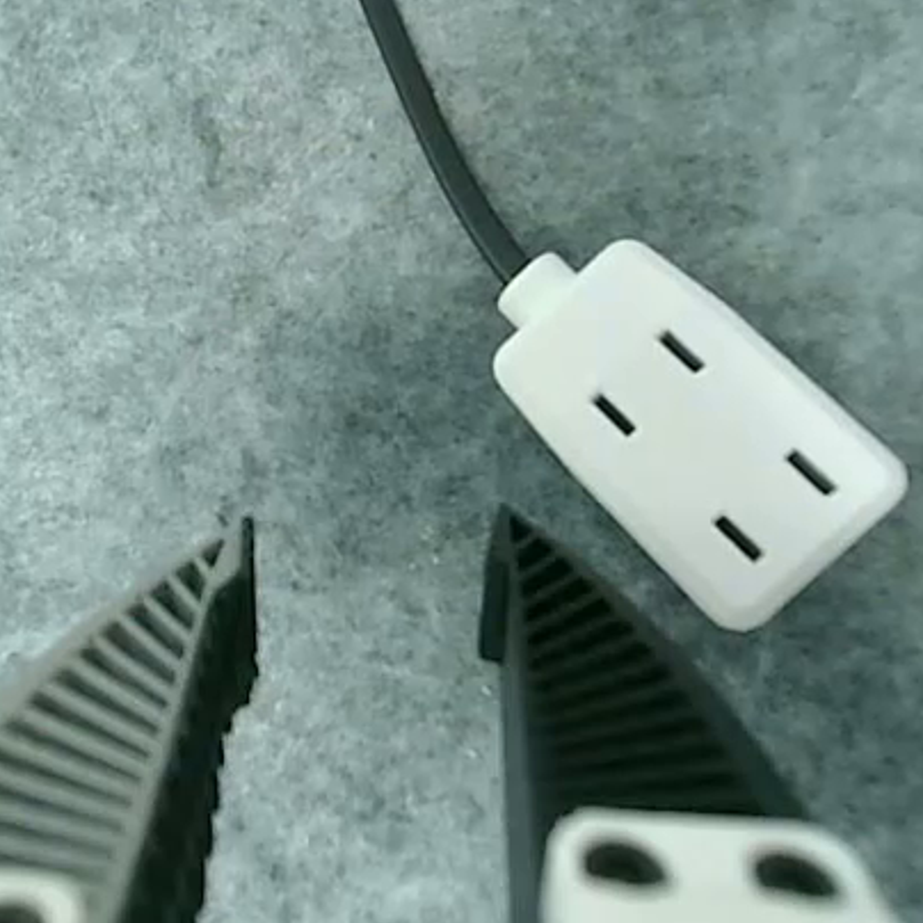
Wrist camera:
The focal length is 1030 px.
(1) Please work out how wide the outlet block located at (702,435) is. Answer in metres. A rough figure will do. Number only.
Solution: 0.03
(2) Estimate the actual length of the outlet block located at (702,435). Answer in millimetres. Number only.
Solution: 55
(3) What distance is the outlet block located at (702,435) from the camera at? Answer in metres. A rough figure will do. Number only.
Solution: 0.13
